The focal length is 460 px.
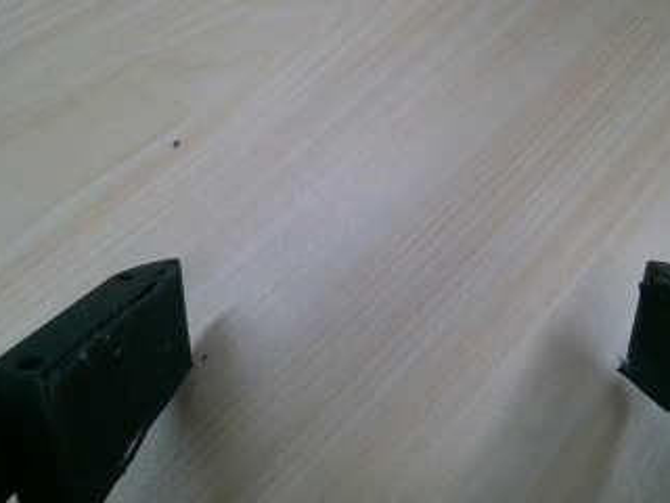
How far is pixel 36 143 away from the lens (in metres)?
0.130

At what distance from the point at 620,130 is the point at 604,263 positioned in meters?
0.044

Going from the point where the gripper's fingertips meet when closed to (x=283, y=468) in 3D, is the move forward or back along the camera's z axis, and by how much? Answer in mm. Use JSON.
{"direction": "back", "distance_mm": 20}

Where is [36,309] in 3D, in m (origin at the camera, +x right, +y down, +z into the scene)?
(-0.069, 0.013, 0.110)

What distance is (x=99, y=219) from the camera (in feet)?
0.391

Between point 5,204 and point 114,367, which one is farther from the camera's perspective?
point 5,204

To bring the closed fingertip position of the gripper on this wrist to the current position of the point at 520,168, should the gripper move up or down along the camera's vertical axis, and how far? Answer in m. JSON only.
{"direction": "up", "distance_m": 0.030}

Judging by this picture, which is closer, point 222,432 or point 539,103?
point 222,432

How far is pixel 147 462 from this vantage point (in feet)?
0.305

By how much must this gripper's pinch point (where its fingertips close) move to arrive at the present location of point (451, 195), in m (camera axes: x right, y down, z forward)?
(0.013, -0.022, 0.006)

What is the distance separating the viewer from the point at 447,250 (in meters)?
0.111

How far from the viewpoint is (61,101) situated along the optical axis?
13.7 centimetres

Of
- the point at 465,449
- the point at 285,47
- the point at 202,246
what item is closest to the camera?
the point at 465,449

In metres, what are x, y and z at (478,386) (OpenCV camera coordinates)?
(0.032, 0.030, 0.097)

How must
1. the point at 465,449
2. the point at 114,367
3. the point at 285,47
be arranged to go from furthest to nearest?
1. the point at 285,47
2. the point at 465,449
3. the point at 114,367

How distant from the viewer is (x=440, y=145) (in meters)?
0.125

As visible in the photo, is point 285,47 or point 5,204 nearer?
point 5,204

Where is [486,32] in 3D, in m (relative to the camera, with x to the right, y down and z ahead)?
(0.049, -0.071, 0.144)

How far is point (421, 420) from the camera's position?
9.5 cm

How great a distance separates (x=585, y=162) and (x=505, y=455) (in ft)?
0.265

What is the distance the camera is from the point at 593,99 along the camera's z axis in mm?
131

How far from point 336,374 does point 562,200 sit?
0.243ft

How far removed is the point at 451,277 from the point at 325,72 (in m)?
0.074

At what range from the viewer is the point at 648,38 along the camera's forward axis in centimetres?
14.1

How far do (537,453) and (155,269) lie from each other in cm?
8.4

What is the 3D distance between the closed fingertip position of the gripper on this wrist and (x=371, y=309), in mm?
13

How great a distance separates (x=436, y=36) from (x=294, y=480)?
0.133 meters
